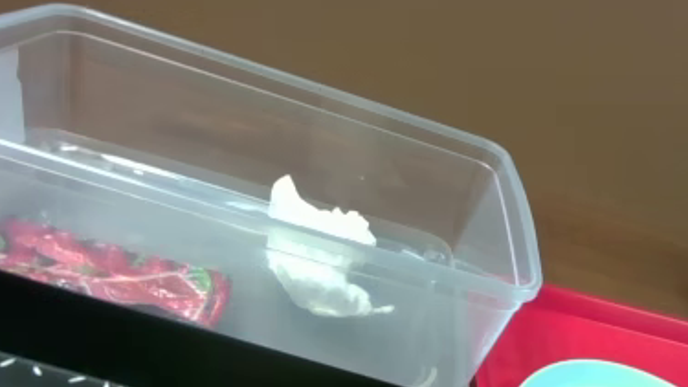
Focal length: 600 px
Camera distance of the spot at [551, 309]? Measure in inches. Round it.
About 17 inches from the camera.
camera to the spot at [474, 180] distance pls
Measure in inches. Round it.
Somewhere near 17 inches.
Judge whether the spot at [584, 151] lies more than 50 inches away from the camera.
Nope.
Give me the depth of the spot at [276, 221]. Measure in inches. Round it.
The camera is 10 inches from the spot at [276, 221].
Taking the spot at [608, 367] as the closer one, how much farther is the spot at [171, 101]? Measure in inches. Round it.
by 3 inches
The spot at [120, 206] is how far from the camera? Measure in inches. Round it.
Somewhere near 11 inches.
